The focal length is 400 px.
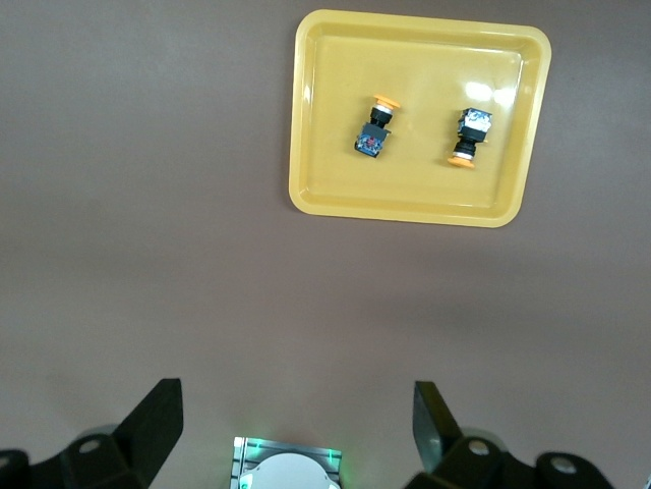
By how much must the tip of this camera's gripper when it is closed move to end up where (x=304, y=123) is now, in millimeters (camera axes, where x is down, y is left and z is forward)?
(-230, 22, 384)

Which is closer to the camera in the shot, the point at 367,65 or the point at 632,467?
the point at 367,65

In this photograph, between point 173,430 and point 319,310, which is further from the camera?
point 319,310

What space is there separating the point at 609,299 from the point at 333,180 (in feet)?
1.589

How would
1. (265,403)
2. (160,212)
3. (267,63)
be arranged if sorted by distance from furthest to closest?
(265,403) > (160,212) > (267,63)

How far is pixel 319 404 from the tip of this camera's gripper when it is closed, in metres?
0.567

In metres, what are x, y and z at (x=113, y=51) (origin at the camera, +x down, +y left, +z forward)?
(-0.267, 0.295, 0.535)

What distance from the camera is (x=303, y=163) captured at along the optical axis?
0.565 metres

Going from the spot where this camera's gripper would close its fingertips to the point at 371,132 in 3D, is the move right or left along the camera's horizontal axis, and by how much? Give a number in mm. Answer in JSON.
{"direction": "right", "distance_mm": 70}

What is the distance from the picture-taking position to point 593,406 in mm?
683

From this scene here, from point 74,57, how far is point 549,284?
77.7 centimetres

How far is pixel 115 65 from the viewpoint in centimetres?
54.0

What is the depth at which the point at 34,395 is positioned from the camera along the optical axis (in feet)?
2.254

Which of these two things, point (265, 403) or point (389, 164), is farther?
point (265, 403)

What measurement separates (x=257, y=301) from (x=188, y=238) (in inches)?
5.72

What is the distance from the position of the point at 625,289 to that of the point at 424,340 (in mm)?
328

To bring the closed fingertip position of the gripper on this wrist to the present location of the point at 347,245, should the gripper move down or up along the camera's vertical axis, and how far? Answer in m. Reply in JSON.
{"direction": "up", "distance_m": 0.061}

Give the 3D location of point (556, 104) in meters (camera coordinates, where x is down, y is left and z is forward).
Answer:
(-0.200, -0.323, 0.550)

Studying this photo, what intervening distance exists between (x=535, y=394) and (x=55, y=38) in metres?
0.921

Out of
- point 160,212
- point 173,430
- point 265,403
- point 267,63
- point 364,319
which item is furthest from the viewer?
point 265,403

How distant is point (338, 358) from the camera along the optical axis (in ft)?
2.169

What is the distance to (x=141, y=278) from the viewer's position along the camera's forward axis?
62.5cm

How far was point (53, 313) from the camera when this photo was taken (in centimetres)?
64.3

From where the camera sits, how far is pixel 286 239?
60.6cm

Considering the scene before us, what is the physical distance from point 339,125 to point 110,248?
0.400 m

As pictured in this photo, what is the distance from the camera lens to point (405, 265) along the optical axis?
0.616m

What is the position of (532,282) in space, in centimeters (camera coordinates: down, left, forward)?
(5.8, -32.5, 62.2)
